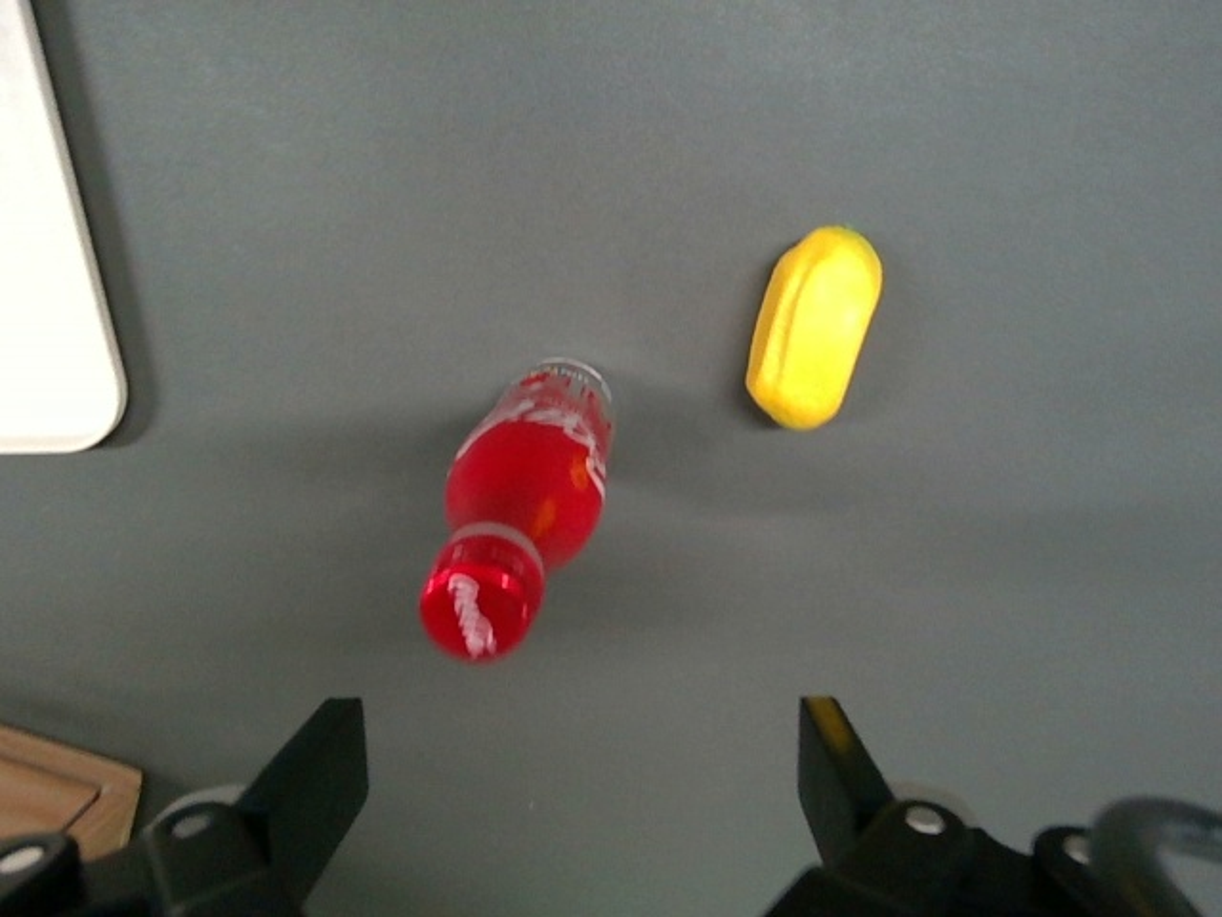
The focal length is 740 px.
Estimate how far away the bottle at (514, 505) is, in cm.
22.7
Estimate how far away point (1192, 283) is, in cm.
31.8
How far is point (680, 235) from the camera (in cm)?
31.7
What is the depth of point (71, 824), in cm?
37.7
